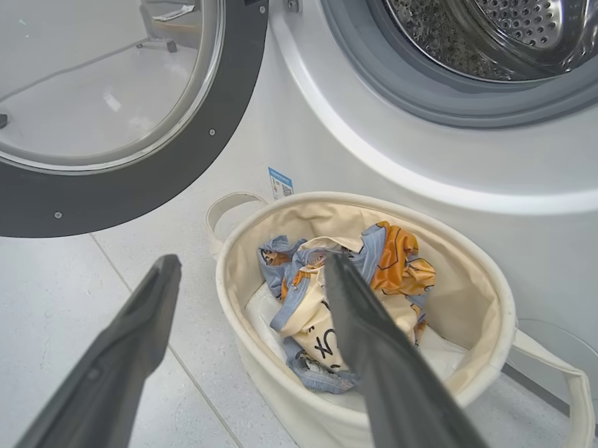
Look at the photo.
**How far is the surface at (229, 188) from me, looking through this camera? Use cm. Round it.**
Looks like 91 centimetres.

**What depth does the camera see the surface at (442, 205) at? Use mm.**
That's 420 millimetres.

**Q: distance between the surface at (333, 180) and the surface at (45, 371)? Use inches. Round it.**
Best guess: 23 inches.

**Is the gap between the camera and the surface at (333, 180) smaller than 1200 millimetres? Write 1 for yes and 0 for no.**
1

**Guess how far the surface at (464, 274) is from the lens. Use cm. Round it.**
Looks like 41 centimetres.

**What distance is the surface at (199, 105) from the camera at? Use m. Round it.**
Roughly 0.41 metres.

